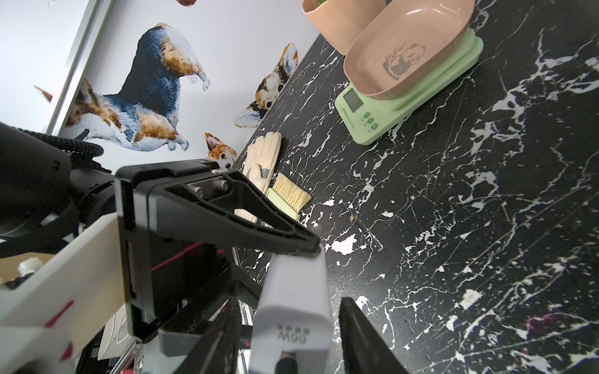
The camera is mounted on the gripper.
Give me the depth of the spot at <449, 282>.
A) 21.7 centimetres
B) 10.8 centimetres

A)

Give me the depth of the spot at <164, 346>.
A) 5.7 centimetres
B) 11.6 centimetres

B)

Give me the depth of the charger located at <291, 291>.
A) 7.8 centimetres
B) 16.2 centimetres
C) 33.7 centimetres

A)

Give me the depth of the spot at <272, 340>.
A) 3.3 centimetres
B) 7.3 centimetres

B)

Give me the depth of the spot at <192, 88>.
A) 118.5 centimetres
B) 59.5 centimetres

B)

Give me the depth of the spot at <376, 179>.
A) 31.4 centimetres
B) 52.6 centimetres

A)

